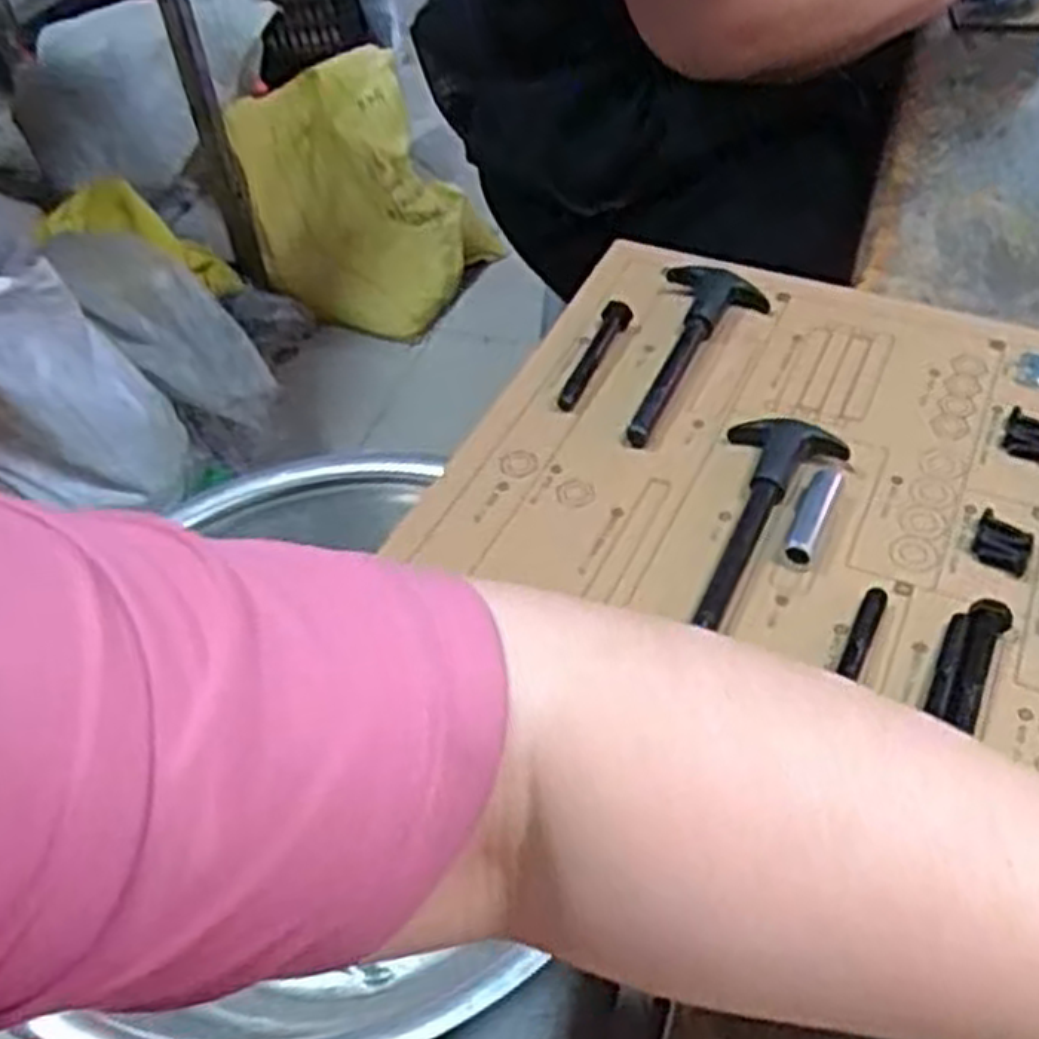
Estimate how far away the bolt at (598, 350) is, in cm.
57.1
